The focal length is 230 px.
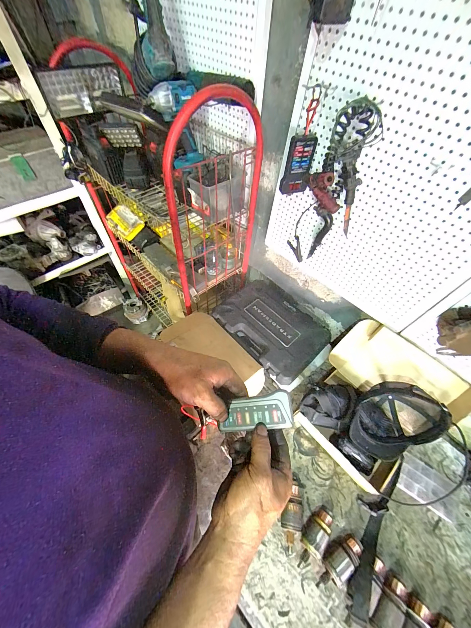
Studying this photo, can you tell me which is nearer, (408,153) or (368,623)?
(408,153)

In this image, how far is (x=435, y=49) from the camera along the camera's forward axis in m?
0.352

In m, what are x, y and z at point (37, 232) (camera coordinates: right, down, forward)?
(-0.941, -0.389, 1.119)

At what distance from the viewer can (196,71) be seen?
63.2 centimetres

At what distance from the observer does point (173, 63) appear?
0.587 m

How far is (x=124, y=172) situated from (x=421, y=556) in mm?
1415

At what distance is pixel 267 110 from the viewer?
0.606 metres

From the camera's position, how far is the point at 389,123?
0.428m

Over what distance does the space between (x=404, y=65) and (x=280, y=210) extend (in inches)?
14.63

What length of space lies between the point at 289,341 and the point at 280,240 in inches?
13.37

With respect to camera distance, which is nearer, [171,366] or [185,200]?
[171,366]

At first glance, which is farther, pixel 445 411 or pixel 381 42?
pixel 445 411

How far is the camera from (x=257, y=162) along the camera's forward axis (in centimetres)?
67.1

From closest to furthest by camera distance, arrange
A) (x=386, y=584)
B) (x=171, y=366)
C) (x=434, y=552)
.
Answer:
(x=171, y=366), (x=386, y=584), (x=434, y=552)

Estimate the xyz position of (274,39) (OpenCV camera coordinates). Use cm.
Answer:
(8.4, -59.0, 50.6)

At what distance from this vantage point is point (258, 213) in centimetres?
81.2

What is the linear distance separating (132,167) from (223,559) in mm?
1014

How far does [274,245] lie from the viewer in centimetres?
82.0

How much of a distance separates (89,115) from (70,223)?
2.467 ft

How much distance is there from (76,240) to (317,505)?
147.2 centimetres

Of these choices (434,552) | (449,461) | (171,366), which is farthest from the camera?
(449,461)

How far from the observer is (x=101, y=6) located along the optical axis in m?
0.781

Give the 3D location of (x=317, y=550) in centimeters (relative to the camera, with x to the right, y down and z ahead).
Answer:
(19.1, 54.9, 54.6)
